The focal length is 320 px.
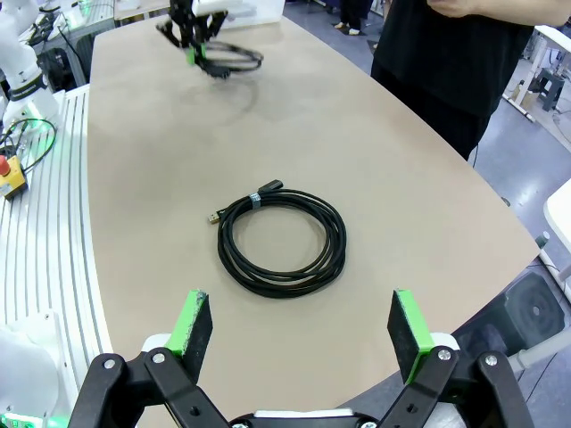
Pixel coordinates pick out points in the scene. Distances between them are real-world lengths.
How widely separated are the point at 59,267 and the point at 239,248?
398 millimetres

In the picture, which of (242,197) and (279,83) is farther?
(279,83)

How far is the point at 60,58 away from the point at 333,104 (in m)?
2.524

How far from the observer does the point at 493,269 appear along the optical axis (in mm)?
377

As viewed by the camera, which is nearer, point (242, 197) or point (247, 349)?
point (247, 349)

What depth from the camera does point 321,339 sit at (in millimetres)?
323

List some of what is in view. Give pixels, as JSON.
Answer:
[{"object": "loose cable", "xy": [335, 242]}, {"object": "held cable", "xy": [236, 61]}]

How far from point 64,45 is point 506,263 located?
2.189 meters

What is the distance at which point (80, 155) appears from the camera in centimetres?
68.4

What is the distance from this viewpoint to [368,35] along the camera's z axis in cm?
301.6

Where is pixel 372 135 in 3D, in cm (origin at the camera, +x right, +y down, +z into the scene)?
(14.7, -14.8, 52.6)

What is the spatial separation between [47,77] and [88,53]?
490 millimetres

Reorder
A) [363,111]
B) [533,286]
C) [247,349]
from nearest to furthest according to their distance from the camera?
[247,349] → [363,111] → [533,286]

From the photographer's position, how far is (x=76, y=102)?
840 millimetres

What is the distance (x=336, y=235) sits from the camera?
0.386m

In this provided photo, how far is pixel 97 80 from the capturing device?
0.634 metres

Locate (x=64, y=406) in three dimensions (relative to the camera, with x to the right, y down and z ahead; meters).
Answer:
(-0.340, 0.283, 0.352)

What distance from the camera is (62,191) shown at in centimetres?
61.4
